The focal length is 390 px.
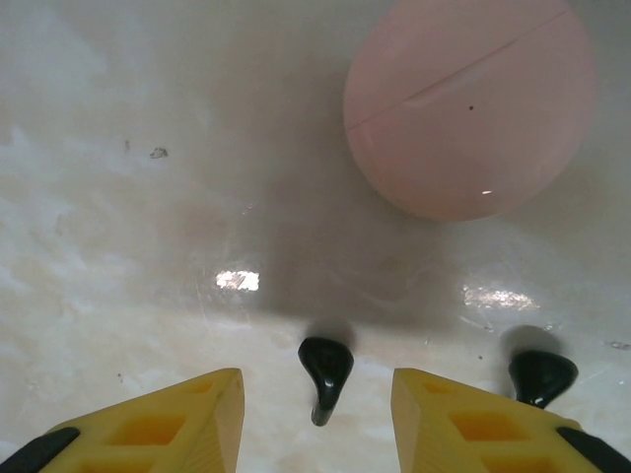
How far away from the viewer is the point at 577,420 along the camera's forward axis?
0.373 feet

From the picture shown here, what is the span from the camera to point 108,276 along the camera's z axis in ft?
0.403

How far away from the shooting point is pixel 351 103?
3.23 inches

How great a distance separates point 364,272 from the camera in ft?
0.359

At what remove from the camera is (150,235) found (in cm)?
11.6

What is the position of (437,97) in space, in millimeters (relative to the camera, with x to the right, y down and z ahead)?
(23, -27, 74)

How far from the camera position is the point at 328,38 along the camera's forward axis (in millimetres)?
92

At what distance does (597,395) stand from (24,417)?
200mm

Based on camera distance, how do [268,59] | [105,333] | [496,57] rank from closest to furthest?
[496,57]
[268,59]
[105,333]

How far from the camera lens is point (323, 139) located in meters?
0.100

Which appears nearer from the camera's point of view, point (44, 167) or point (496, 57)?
point (496, 57)

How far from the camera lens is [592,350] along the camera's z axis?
10.6 centimetres

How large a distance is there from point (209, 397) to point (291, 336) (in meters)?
0.047

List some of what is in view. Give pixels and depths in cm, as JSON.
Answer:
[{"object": "marbled table", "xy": [149, 247], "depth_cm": 11.7}]

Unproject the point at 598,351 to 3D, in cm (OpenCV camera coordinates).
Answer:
(7.8, 3.1, 10.6)

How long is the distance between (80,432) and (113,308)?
70 millimetres

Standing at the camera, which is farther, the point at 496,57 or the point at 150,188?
the point at 150,188
